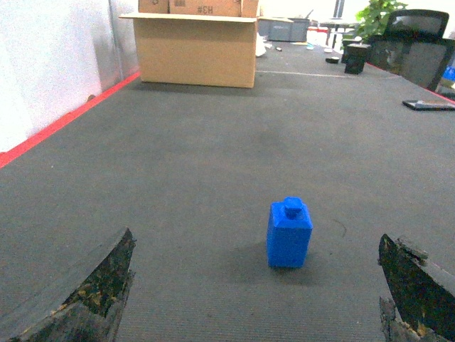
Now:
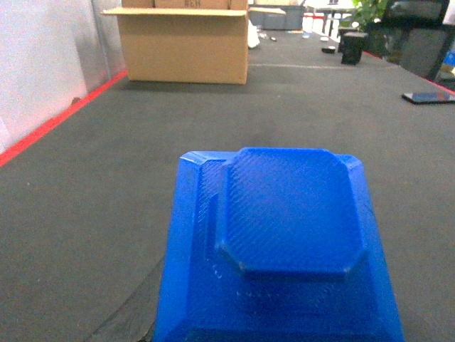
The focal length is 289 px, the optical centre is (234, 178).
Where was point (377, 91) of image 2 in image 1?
[379, 98]
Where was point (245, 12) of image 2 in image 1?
[255, 19]
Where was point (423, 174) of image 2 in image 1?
[422, 170]
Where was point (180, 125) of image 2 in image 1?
[191, 122]
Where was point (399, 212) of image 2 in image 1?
[399, 201]
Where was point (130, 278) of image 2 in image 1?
[150, 247]
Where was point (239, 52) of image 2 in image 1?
[248, 57]
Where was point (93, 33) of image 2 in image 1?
[109, 35]
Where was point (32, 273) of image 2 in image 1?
[60, 240]
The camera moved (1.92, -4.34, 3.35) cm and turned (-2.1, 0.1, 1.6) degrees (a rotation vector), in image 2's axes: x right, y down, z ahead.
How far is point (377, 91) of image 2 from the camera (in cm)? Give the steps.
Same point in image 1: (379, 98)
Lens distortion: small
With the camera's turn undone = (379, 98) rotated by (2.1, -0.1, -1.6) degrees = (378, 82)
Disparity in y = 82 - 91 = -9 px, too small to triangulate
Estimated depth ≈ 107.2 cm
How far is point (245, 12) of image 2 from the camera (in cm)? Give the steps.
Same point in image 1: (255, 19)
Lens distortion: small
With the camera's turn undone = (255, 19) rotated by (2.1, -0.1, -1.6) degrees = (250, 4)
Disparity in y = 4 - 12 = -8 px, too small to triangulate
Estimated depth ≈ 88.9 cm
